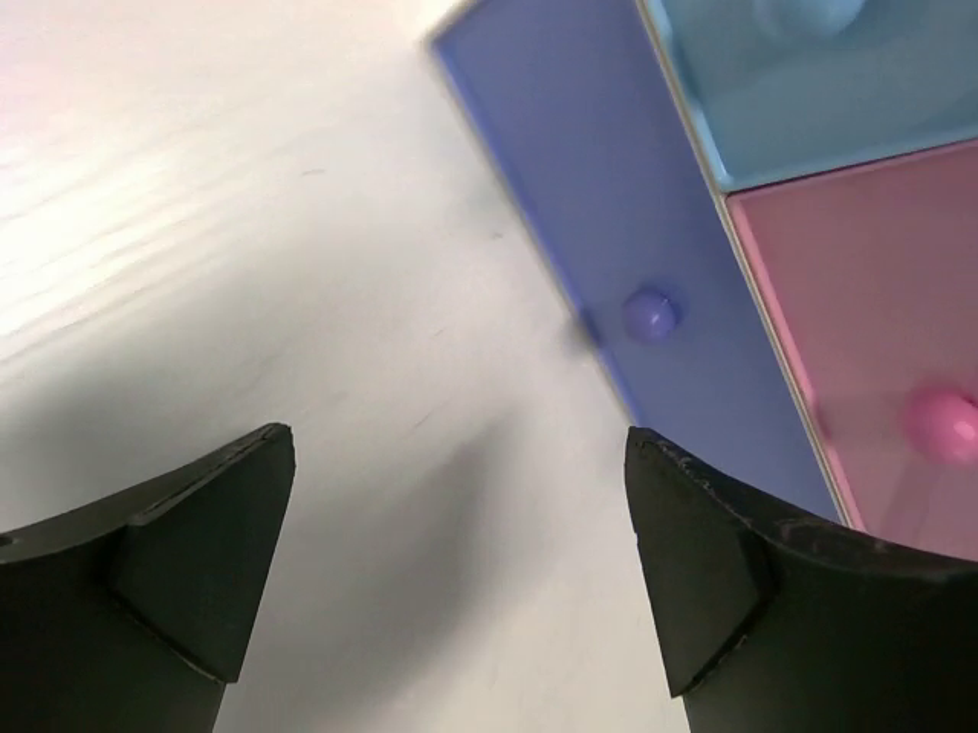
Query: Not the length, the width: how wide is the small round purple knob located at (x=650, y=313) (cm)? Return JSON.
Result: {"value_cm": 1.8}
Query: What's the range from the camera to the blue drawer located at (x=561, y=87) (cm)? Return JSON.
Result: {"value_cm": 17.9}
